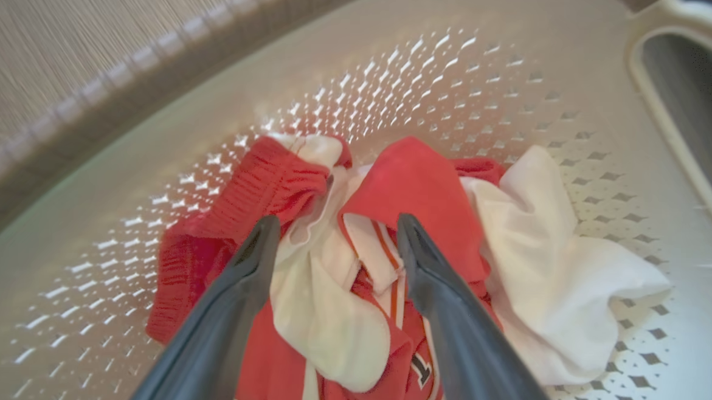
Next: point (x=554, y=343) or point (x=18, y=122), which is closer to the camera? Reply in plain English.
Point (x=554, y=343), I think.

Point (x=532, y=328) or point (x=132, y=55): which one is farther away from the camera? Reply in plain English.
The farther one is point (x=132, y=55).

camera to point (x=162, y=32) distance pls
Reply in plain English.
Looks like 21.8 cm.

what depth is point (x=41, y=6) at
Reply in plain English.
Roughly 20.2 cm.

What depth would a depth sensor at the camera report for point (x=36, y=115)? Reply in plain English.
It's 20.0 cm away.

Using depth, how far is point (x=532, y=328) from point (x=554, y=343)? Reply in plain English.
About 1.4 cm, straight-line.

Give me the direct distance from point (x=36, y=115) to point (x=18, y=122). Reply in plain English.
They're about 1.4 cm apart.

